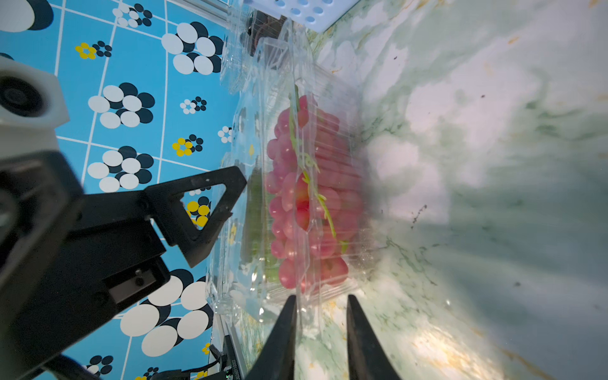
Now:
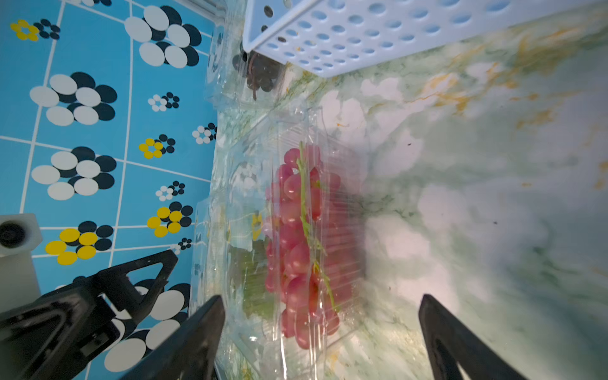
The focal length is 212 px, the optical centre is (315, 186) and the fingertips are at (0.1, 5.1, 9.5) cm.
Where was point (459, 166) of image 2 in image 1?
[443, 55]
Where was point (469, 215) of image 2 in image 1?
[456, 101]
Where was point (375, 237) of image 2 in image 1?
[367, 165]
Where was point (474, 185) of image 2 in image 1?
[459, 67]
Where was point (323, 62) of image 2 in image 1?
[312, 6]
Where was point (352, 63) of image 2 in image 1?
[339, 2]
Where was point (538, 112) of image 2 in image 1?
out of view
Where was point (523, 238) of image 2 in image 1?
[514, 100]
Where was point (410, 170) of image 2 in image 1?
[397, 83]
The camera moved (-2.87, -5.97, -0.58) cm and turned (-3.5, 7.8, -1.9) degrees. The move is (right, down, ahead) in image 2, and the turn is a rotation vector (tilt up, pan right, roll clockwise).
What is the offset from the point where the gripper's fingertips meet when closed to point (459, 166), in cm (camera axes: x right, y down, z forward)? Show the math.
In image 1: (443, 55)
Lens distortion: small
Without the rotation = (443, 55) rotated by (3.5, -7.8, 1.9) degrees = (415, 50)
Shift in y = 50 - 166 = -116 px
Pixels from centre = 50 - 186 = -136 px
Depth = (focal length * move down - pixels from centre * move ahead) / shift = (212 * (-5.97) - (-136) * (-0.58)) / (-116) = (-1265.64 - 78.88) / (-116) = -1344.52 / (-116) = 11.6 cm
Right of the camera = (x - centre x) * depth / focal length = (459 - 315) * 11.6 / 212 = 7.9 cm
Down from the camera = (y - centre y) * depth / focal length = (166 - 186) * 11.6 / 212 = -1.1 cm
From the fingertips = (right, down, depth) - fingertips = (7.9, -1.1, 11.6) - (0.1, 5.1, 9.5) = (7.8, -6.2, 2.1) cm
Between the fingers? no
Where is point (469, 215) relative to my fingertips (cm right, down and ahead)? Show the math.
In image 1: (456, 101)
Lens distortion: small
Without the rotation = (456, 101) rotated by (3.5, -7.8, 1.9) degrees = (423, 97)
Shift in y = 97 - 215 = -118 px
Pixels from centre = 97 - 186 = -89 px
Depth = (focal length * move down - pixels from centre * move ahead) / shift = (212 * (-5.97) - (-89) * (-0.58)) / (-118) = (-1265.64 - 51.62) / (-118) = -1317.26 / (-118) = 11.2 cm
Right of the camera = (x - centre x) * depth / focal length = (469 - 315) * 11.2 / 212 = 8.1 cm
Down from the camera = (y - centre y) * depth / focal length = (215 - 186) * 11.2 / 212 = 1.5 cm
From the fingertips = (right, down, depth) - fingertips = (8.1, 1.5, 11.2) - (0.1, 5.1, 9.5) = (8.0, -3.6, 1.7) cm
Between the fingers? no
